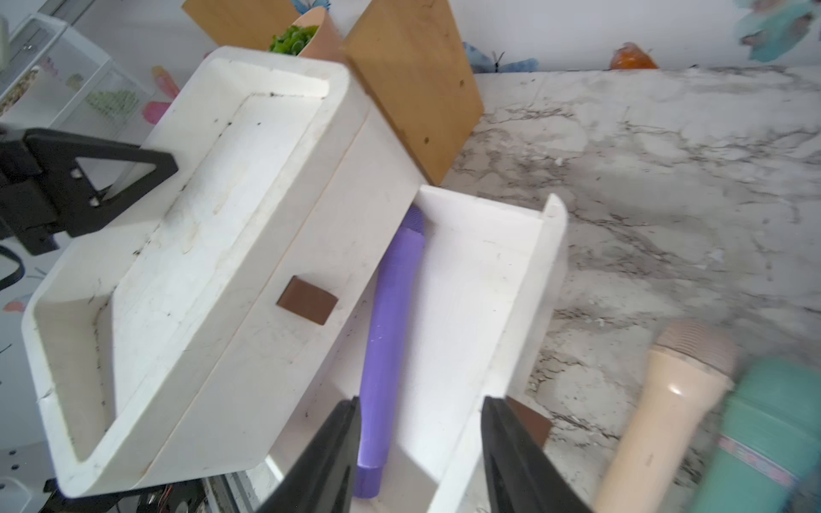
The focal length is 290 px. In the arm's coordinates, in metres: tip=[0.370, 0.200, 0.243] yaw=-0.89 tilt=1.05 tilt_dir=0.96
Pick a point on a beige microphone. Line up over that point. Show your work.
Beige microphone: at (691, 360)
Where the gripper would land: (520, 428)
Error right in the image ~ 0.132 m
Error up in the image ~ 0.039 m
Image right, in the arm's axes = (cos(yaw), sin(yaw)) = (cos(-0.89), sin(-0.89)) = (0.629, -0.777)
Image up, in the arm's axes = (-sin(yaw), cos(yaw)) = (0.777, 0.629)
Move = error right * image right + error up * image up = 0.132 * (0.629, -0.777) + 0.039 * (0.777, 0.629) = (0.113, -0.078) m
Target = tip + move = (0.370, 0.200) + (0.113, -0.078) = (0.483, 0.122) m
Distance to move = sqrt(0.113**2 + (-0.078)**2) = 0.137 m
Lined up already (within 0.02 m)? 0.137 >= 0.02, so no
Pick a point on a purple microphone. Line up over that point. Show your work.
Purple microphone: at (403, 255)
Where the gripper would land: (520, 428)
Error right in the image ~ -0.063 m
Error up in the image ~ 0.130 m
Image right, in the arm's axes = (cos(yaw), sin(yaw)) = (cos(-0.89), sin(-0.89)) = (0.629, -0.777)
Image up, in the arm's axes = (-sin(yaw), cos(yaw)) = (0.777, 0.629)
Move = error right * image right + error up * image up = -0.063 * (0.629, -0.777) + 0.130 * (0.777, 0.629) = (0.061, 0.131) m
Target = tip + move = (0.370, 0.200) + (0.061, 0.131) = (0.431, 0.331) m
Distance to move = sqrt(0.061**2 + 0.131**2) = 0.145 m
Lined up already (within 0.02 m)? 0.145 >= 0.02, so no
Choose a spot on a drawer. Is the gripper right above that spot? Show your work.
Drawer: at (494, 259)
Where the gripper would land: (520, 428)
Error right in the image ~ 0.011 m, after correcting for the viewing angle (in raw pixels, the point is left of the landing spot)
Error up in the image ~ 0.128 m
Image right, in the arm's axes = (cos(yaw), sin(yaw)) = (cos(-0.89), sin(-0.89)) = (0.629, -0.777)
Image up, in the arm's axes = (-sin(yaw), cos(yaw)) = (0.777, 0.629)
Move = error right * image right + error up * image up = 0.011 * (0.629, -0.777) + 0.128 * (0.777, 0.629) = (0.106, 0.072) m
Target = tip + move = (0.370, 0.200) + (0.106, 0.072) = (0.476, 0.272) m
Distance to move = sqrt(0.106**2 + 0.072**2) = 0.128 m
Lined up (within 0.02 m)? 0.128 >= 0.02, so no
